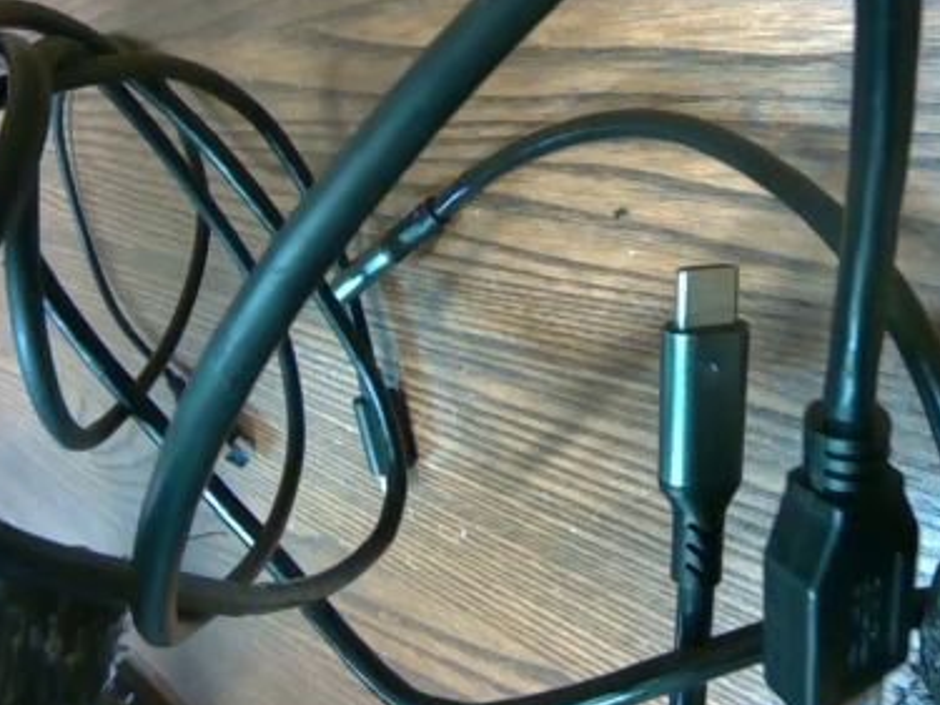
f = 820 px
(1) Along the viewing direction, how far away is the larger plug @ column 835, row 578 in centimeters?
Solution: 8.4 centimeters
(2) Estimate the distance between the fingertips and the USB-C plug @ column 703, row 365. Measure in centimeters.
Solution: 3.4 centimeters
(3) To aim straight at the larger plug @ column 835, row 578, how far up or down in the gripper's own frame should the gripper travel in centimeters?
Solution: 1.0 centimeters up
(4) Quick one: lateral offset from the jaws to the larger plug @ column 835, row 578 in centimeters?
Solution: 3.2 centimeters to the right
